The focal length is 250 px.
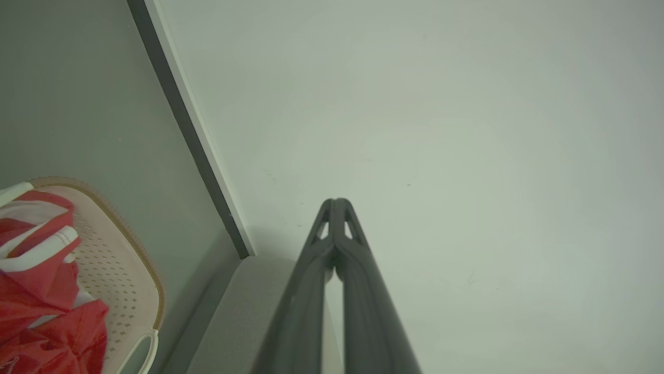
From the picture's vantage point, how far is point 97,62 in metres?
0.456

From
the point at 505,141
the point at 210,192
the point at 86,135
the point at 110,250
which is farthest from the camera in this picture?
the point at 210,192

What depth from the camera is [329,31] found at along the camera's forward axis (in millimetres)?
508

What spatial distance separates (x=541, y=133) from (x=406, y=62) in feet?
1.205

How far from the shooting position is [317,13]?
494 mm

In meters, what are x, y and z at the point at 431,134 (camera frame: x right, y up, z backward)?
(0.236, 0.152, -0.606)

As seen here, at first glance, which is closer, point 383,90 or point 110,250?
point 110,250

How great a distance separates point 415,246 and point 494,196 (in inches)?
9.95

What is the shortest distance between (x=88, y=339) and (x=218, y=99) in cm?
51.0

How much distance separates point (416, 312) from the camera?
2.829 feet

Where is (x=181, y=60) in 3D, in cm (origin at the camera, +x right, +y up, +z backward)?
(-34.2, 31.1, -55.4)

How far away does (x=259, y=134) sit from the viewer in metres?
0.632

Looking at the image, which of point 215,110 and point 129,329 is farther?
point 215,110

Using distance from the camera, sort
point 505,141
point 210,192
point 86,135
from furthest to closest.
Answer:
point 210,192 > point 505,141 > point 86,135

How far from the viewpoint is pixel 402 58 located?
0.527 m

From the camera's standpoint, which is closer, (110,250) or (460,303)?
(110,250)

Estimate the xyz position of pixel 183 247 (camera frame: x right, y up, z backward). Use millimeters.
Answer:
(-399, -132, -662)

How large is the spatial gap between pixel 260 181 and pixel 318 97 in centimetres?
28.0

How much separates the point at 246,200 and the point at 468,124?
2.030 ft

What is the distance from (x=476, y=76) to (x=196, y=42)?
1.996ft

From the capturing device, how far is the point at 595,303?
795 mm

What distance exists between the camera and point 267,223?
778mm

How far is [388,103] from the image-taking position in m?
0.575
